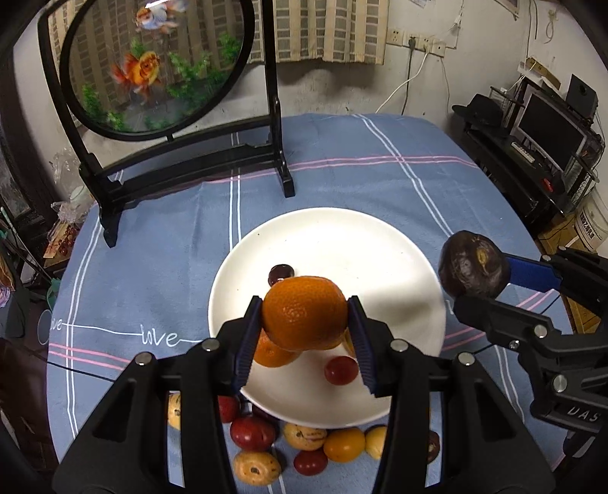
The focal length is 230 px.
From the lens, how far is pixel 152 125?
0.875 ft

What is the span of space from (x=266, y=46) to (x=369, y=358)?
34.9 cm

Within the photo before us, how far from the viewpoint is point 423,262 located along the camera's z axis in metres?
0.253

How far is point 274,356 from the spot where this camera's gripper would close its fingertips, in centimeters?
9.7

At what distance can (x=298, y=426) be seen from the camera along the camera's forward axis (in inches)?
6.32

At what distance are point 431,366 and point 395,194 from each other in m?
0.323

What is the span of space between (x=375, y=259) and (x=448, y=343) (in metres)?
0.144

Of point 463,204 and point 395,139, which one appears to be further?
point 395,139

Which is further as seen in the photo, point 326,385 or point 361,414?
point 326,385

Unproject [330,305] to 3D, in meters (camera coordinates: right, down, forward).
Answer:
(0.012, 0.030, 0.103)

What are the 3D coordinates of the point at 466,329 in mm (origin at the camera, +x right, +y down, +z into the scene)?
(204, 111, 225)

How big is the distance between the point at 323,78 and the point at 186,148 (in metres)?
0.692

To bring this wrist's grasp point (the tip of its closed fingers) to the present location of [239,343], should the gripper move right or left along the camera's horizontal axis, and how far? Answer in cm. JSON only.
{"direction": "left", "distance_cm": 2.4}

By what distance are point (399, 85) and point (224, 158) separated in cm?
96.1

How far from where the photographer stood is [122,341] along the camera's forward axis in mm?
216

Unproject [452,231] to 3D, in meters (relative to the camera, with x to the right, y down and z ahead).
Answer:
(0.226, -0.013, 0.303)

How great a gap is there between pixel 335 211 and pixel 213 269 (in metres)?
0.175

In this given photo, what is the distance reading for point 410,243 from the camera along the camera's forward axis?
0.268 metres

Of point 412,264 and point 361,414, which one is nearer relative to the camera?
point 361,414

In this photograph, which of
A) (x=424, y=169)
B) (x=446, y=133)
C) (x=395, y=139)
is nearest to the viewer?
(x=424, y=169)

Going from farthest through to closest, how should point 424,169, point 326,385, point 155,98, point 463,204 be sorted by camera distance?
1. point 424,169
2. point 463,204
3. point 155,98
4. point 326,385

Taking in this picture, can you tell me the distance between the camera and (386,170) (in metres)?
0.382

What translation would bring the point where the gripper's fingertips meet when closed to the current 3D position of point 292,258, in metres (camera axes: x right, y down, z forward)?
(-0.013, -0.013, 0.156)

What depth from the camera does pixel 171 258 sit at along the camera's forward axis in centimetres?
29.1

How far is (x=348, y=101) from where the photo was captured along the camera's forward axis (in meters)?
0.920

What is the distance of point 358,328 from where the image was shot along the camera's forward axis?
9.3cm

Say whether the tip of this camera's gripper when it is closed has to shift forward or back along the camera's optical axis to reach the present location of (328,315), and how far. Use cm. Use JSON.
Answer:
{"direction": "back", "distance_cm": 2.9}
